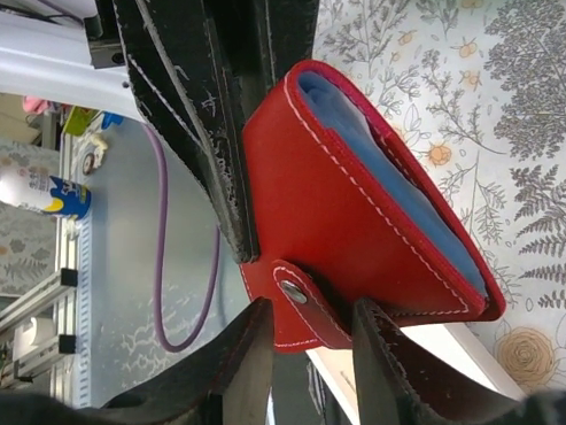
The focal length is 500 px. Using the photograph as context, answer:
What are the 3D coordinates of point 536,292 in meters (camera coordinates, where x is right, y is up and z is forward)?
(0.177, -0.055, 0.332)

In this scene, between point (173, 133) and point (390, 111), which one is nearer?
point (173, 133)

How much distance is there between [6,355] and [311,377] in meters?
0.72

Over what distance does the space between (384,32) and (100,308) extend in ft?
1.77

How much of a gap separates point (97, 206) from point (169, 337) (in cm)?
31.1

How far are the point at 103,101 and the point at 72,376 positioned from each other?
485mm

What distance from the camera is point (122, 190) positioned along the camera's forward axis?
76.8 centimetres

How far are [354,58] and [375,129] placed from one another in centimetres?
42.2

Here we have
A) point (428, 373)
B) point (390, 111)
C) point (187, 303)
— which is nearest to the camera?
point (428, 373)

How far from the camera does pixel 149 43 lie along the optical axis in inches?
6.65

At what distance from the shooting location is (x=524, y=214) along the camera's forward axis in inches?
13.85

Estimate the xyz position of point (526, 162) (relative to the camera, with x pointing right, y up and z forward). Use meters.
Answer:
(0.181, 0.037, 0.361)

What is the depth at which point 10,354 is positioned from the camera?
0.89m

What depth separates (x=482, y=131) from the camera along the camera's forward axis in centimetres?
39.1

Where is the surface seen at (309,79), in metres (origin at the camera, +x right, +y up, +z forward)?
(0.006, 0.029, 0.109)

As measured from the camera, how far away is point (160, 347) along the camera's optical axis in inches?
24.05

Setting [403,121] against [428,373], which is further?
[403,121]

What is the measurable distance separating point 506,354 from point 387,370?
0.29 meters

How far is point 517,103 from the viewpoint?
378 millimetres

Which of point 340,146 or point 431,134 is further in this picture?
point 431,134

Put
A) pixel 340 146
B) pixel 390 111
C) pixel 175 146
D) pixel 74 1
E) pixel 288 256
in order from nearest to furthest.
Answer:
1. pixel 340 146
2. pixel 288 256
3. pixel 175 146
4. pixel 390 111
5. pixel 74 1

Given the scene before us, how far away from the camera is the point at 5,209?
2.11m

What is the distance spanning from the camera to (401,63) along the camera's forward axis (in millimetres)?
467
